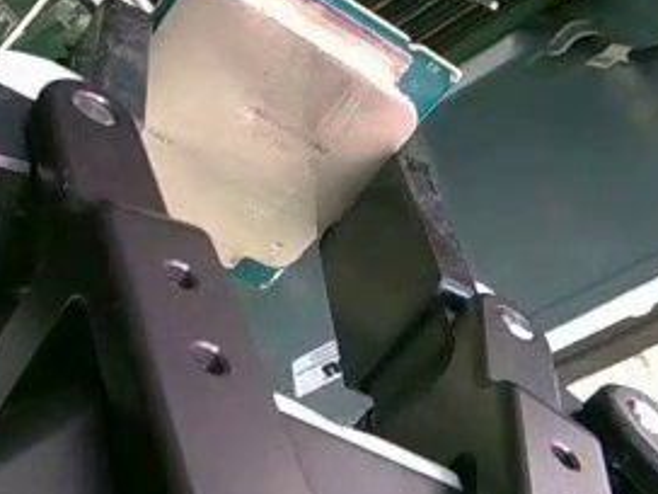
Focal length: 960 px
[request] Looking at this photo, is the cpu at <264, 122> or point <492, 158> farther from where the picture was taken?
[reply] point <492, 158>
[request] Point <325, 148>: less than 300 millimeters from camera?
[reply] yes
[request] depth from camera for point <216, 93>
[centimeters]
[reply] around 14 centimeters
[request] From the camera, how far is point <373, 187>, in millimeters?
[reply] around 154 millimeters
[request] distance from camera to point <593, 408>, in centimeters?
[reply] around 12 centimeters
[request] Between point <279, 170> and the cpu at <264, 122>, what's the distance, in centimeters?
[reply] around 1 centimeter
